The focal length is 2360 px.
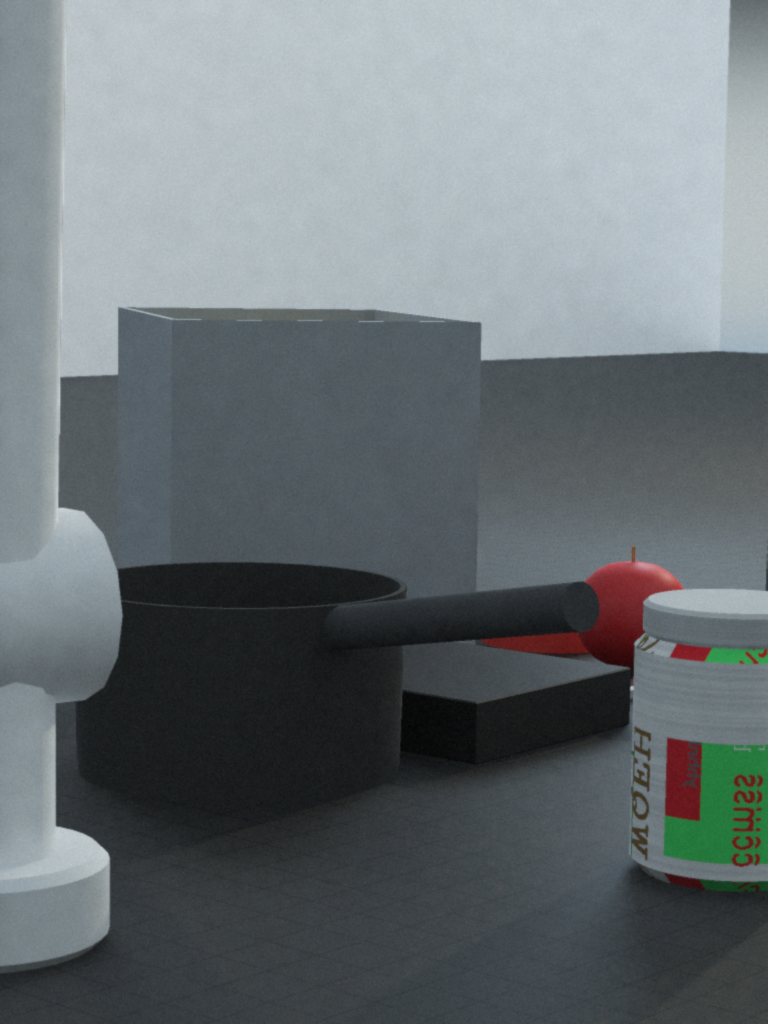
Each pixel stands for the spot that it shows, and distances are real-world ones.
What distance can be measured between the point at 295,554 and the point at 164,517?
8.8 centimetres

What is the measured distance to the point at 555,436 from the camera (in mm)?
3432

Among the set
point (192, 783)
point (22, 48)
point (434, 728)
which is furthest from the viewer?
point (434, 728)

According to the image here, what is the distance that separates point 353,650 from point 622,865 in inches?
7.41

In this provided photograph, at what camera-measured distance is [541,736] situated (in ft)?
4.173

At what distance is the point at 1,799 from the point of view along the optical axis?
2.873 ft

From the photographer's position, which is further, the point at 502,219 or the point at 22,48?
the point at 502,219

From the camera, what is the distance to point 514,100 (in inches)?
228.94

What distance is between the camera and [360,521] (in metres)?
1.516

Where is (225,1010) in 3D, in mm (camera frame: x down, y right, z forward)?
(174, -55, 827)

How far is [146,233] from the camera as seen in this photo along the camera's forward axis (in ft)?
16.195

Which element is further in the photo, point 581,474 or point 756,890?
point 581,474

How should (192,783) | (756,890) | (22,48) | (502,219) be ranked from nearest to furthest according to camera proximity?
1. (22,48)
2. (756,890)
3. (192,783)
4. (502,219)

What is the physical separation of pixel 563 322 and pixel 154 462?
453.8cm

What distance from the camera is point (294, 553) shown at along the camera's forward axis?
1.509 metres

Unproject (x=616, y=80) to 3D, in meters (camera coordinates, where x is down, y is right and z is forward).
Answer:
(-1.117, 0.602, 6.123)

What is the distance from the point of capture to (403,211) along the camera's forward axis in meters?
5.540

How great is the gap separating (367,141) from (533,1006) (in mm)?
4703

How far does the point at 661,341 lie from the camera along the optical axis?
20.912 feet

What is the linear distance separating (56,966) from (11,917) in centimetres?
2.9

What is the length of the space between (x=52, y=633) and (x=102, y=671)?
0.032m

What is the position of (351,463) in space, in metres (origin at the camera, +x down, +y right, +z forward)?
(-0.031, -0.021, 1.511)
